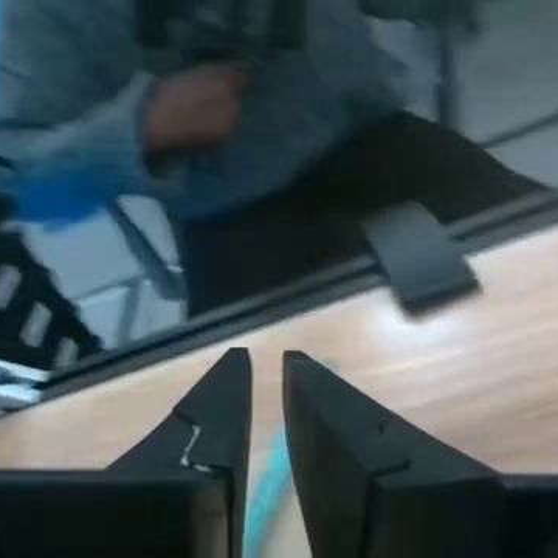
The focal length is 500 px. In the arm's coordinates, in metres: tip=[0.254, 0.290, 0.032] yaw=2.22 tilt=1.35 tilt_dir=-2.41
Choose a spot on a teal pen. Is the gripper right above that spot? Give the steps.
Teal pen: pixel (261, 489)
Where the gripper would land: (322, 495)
Gap right in the image ≈ -0.017 m
Gap up in the image ≈ 0.005 m
Image right, in the arm's axes = (cos(yaw), sin(yaw)) = (cos(2.22), sin(2.22)) = (-0.605, 0.797)
Image up, in the arm's axes = (-sin(yaw), cos(yaw)) = (-0.797, -0.605)
Move = gap right · image right + gap up · image up = -0.017 · (-0.605, 0.797) + 0.005 · (-0.797, -0.605) = (0.006, -0.017) m
Target = tip + move = (0.254, 0.290) + (0.006, -0.017) = (0.260, 0.273) m
Length of the move = √(0.006² + (-0.017)²) = 0.018 m
Lined up (within 0.02 m)? 0.018 < 0.02, so yes
